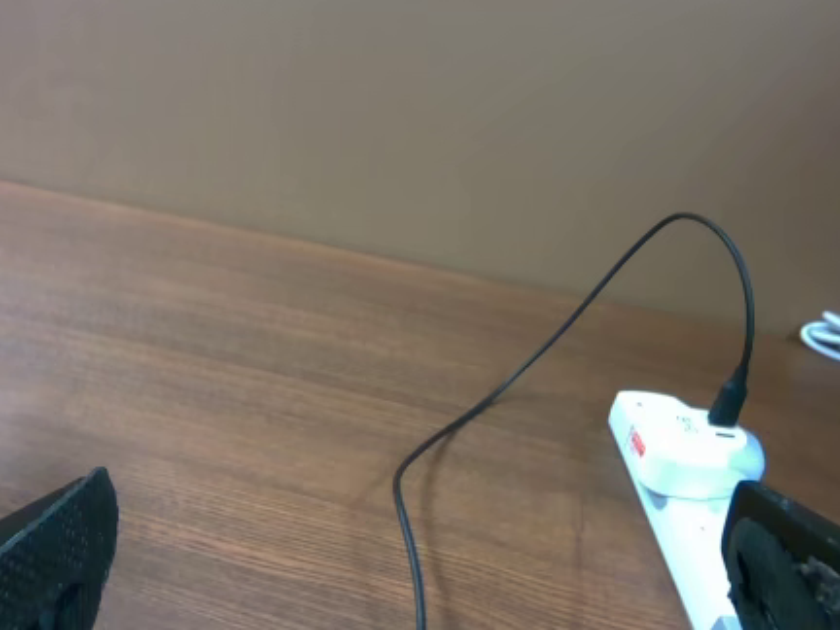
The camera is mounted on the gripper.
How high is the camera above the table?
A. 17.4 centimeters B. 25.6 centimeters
B.
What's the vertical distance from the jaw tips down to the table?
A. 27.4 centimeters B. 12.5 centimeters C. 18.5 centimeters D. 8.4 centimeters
C.
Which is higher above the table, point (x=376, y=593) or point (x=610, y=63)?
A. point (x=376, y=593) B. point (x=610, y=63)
B.
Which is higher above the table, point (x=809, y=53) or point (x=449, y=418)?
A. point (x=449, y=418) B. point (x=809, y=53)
B.
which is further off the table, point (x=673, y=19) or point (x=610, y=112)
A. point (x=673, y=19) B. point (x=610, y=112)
A.
